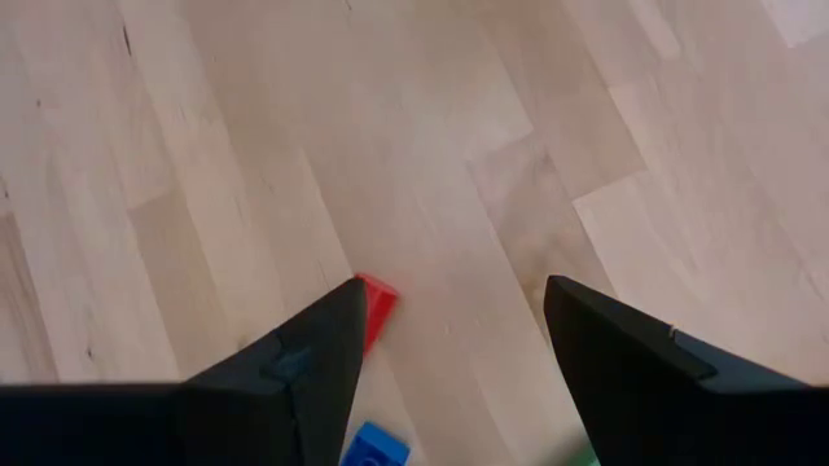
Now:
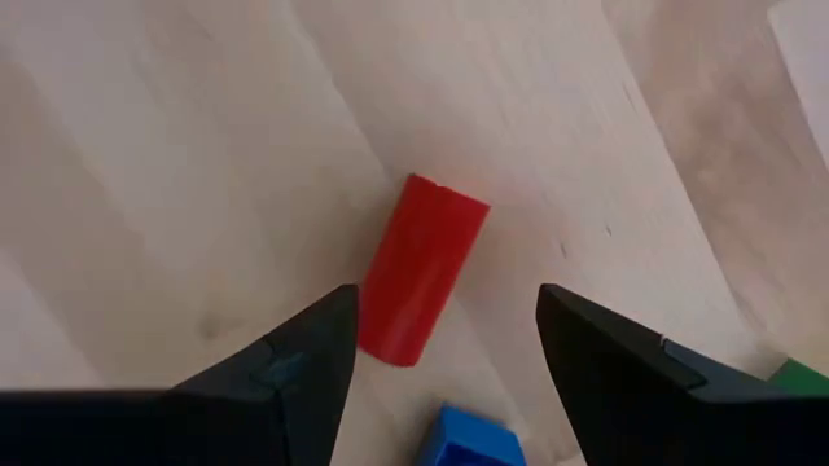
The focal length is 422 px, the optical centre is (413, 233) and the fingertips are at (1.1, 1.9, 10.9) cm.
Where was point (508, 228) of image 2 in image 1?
[414, 310]
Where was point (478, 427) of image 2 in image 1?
[388, 441]
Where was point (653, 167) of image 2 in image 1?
[505, 284]
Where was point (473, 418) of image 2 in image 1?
[384, 434]
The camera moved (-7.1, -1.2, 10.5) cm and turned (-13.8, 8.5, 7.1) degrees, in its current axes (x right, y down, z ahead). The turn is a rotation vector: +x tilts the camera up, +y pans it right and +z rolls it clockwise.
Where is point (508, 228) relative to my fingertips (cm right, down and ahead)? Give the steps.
Same point in image 1: (414, 310)
Lens distortion: small
Without the rotation = (414, 310) rotated by (13.8, -8.5, -7.1) degrees = (354, 211)
Disparity in x = 354 − 508 = -154 px
Pixels from centre = 354 − 413 = -59 px
Depth = (focal length × move right − pixels from centre × move ahead) ÷ disparity = (422 × (-7.1) − (-59) × 10.5) ÷ (-154) = (-2996.2 − (-619.5)) ÷ (-154) = -2376.7 ÷ (-154) = 15.4 cm
Right of the camera = (x − centre x) × depth ÷ focal length = (508 − 413) × 15.4 ÷ 422 = 3.5 cm
Down from the camera = (y − centre y) × depth ÷ focal length = (228 − 233) × 15.4 ÷ 422 = -0.2 cm
Offset = (right, down, depth) − fingertips = (3.5, -0.2, 15.4) − (1.1, 1.9, 10.9) = (2.4, -2.1, 4.5) cm
Between the fingers? no
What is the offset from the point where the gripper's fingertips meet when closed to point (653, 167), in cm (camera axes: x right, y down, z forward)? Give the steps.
Same point in image 1: (505, 284)
Lens distortion: small
Without the rotation = (505, 284) rotated by (13.8, -8.5, -7.1) degrees = (440, 174)
Disparity in x = 440 − 653 = -213 px
Pixels from centre = 440 − 413 = 27 px
Depth = (focal length × move right − pixels from centre × move ahead) ÷ disparity = (422 × (-7.1) − 27 × 10.5) ÷ (-213) = (-2996.2 − 283.5) ÷ (-213) = -3279.7 ÷ (-213) = 15.4 cm
Right of the camera = (x − centre x) × depth ÷ focal length = (653 − 413) × 15.4 ÷ 422 = 8.8 cm
Down from the camera = (y − centre y) × depth ÷ focal length = (167 − 233) × 15.4 ÷ 422 = -2.4 cm
Offset = (right, down, depth) − fingertips = (8.8, -2.4, 15.4) − (1.1, 1.9, 10.9) = (7.7, -4.3, 4.5) cm
Between the fingers? no
